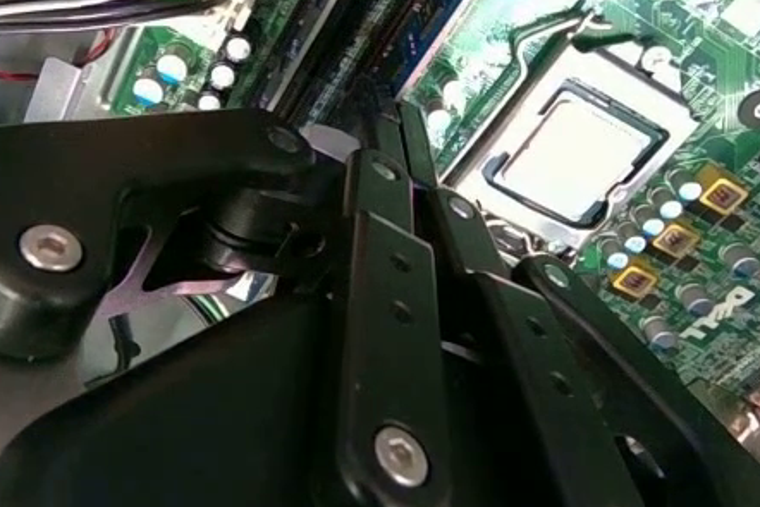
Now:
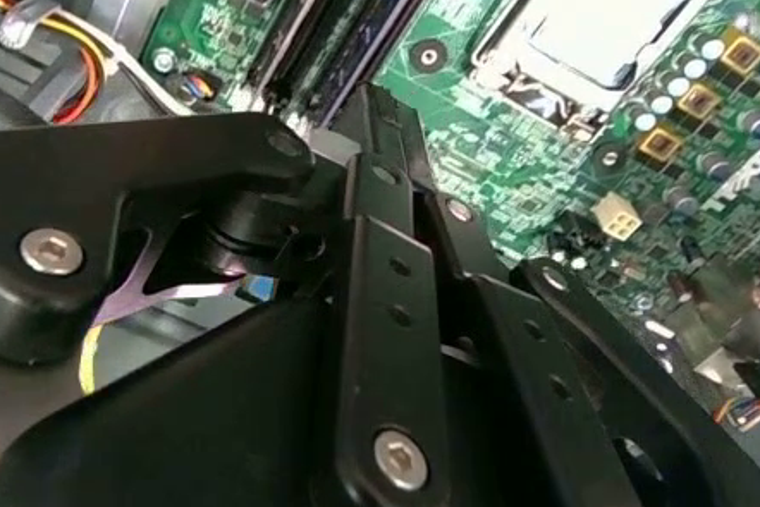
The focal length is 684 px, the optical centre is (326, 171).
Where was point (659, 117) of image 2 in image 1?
[632, 256]
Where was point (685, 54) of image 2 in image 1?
[661, 190]
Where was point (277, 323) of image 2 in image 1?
on the gripper
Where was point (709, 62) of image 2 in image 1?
[686, 202]
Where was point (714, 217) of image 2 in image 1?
[694, 344]
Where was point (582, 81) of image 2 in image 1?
[548, 220]
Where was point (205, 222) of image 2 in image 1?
on the gripper
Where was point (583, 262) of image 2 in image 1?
hidden
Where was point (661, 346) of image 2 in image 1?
hidden
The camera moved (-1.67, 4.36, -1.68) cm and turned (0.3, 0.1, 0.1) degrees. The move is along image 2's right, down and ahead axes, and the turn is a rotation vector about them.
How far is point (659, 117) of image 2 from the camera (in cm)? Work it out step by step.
Same point in image 1: (632, 256)
Lens distortion: small
Corrected for the turn = (632, 256) rotated by (-0.3, -0.1, -0.1) degrees = (631, 259)
Shift in y = 259 - 117 = 142 px
Pixels from centre = 259 - 171 = 88 px
Depth = (focal length * move down - pixels from centre * move ahead) / shift = (684 * 4.36 - 88 * (-1.68)) / 142 = (2982.24 - (-147.84)) / 142 = 3130.08 / 142 = 22.0 cm
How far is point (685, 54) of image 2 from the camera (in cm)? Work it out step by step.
Same point in image 1: (661, 190)
Lens distortion: small
Corrected for the turn = (661, 190) rotated by (-0.3, -0.1, -0.1) degrees = (660, 193)
Shift in y = 193 - 54 = 139 px
Pixels from centre = 193 - 171 = 22 px
Depth = (focal length * move down - pixels from centre * move ahead) / shift = (684 * 4.36 - 22 * (-1.68)) / 139 = (2982.24 - (-36.96)) / 139 = 3019.2 / 139 = 21.7 cm
